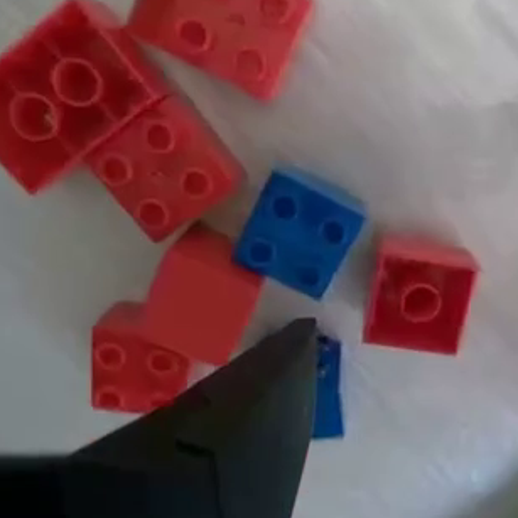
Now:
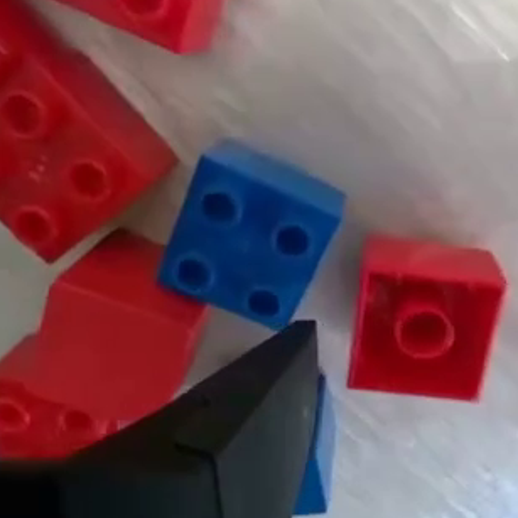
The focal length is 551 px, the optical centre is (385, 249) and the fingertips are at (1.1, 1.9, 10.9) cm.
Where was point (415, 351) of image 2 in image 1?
[413, 316]
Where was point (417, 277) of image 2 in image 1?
[417, 262]
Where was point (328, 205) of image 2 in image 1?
[357, 208]
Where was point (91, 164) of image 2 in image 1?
[200, 172]
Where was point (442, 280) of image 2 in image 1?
[435, 265]
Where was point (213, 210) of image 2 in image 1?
[280, 208]
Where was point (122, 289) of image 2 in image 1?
[210, 261]
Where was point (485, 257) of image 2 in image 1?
[463, 250]
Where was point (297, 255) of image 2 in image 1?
[334, 243]
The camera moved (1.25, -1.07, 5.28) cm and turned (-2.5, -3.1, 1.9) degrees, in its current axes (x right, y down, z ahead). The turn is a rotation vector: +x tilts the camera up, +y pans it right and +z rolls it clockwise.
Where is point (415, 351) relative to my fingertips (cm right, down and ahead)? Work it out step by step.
Match in image 1: (413, 316)
Lens distortion: small
With the camera's turn undone = (413, 316) rotated by (2.5, 3.1, -1.9) degrees = (445, 290)
Parallax in y = 290 - 351 = -61 px
Pixels from centre = 290 - 249 = 41 px
Depth = (focal length · move down - pixels from centre · move ahead) / parallax = (551 · (-1.07) - 41 · 5.28) / (-61) = (-589.57 - 216.48) / (-61) = -806.05 / (-61) = 13.2 cm
Right of the camera = (x - centre x) · depth / focal length = (415 - 385) · 13.2 / 551 = 0.7 cm
Down from the camera = (y - centre y) · depth / focal length = (351 - 249) · 13.2 / 551 = 2.4 cm
From the fingertips = (right, down, depth) - fingertips = (0.7, 2.4, 13.2) - (1.1, 1.9, 10.9) = (-0.4, 0.5, 2.3) cm
Between the fingers? no
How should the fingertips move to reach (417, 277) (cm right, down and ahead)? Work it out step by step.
Match in image 1: (417, 262)
Lens distortion: small
With the camera's turn undone = (417, 262) rotated by (2.5, 3.1, -1.9) degrees = (447, 236)
Parallax in y = 236 - 277 = -41 px
Pixels from centre = 236 - 249 = -13 px
Depth = (focal length · move down - pixels from centre · move ahead) / parallax = (551 · (-1.07) - (-13) · 5.28) / (-41) = (-589.57 - (-68.64)) / (-41) = -520.93 / (-41) = 12.7 cm
Right of the camera = (x - centre x) · depth / focal length = (417 - 385) · 12.7 / 551 = 0.7 cm
Down from the camera = (y - centre y) · depth / focal length = (277 - 249) · 12.7 / 551 = 0.6 cm
From the fingertips = (right, down, depth) - fingertips = (0.7, 0.6, 12.7) - (1.1, 1.9, 10.9) = (-0.4, -1.3, 1.8) cm
Between the fingers? no
